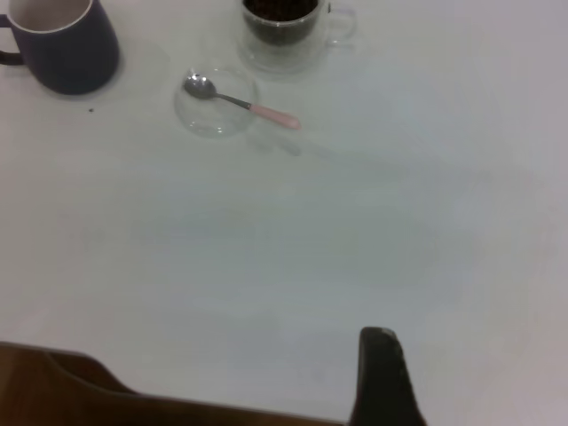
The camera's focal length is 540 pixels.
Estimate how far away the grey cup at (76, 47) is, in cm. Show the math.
Real size ≈ 9.5 cm
Endpoints: (18, 47), (118, 47)
Size in pixels = 118 - 18 = 100 px
Depth = focal length × real size / size in pixels = 540 × 9.5 / 100 = 51.3 cm
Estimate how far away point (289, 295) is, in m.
0.469
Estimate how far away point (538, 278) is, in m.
0.479
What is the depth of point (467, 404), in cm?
43.4
